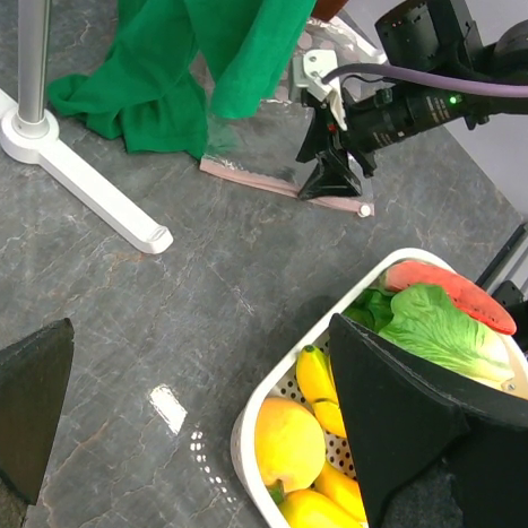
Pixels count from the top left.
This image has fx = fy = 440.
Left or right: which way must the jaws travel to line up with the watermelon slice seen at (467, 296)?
right
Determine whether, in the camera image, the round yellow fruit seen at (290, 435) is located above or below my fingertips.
In the camera image, the round yellow fruit seen at (290, 435) is below the fingertips.
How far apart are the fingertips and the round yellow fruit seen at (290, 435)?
Approximately 273mm.
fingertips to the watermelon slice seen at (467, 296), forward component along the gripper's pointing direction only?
Still 201mm.
